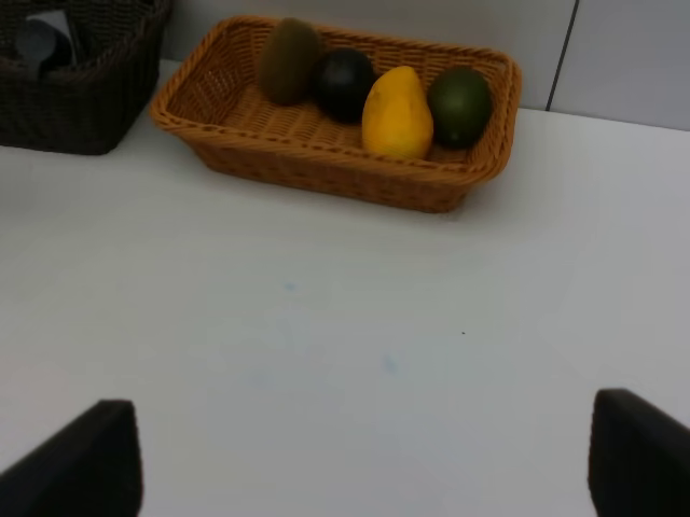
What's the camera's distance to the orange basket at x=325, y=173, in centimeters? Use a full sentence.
The orange basket at x=325, y=173 has a depth from the camera of 55.3 centimeters.

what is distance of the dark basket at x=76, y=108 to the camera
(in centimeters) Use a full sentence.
The range from the camera to the dark basket at x=76, y=108 is 56.4 centimeters.

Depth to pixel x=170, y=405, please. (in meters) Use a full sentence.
Looking through the camera, pixel x=170, y=405 is about 0.440 meters away.

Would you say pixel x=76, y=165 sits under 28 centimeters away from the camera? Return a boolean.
false

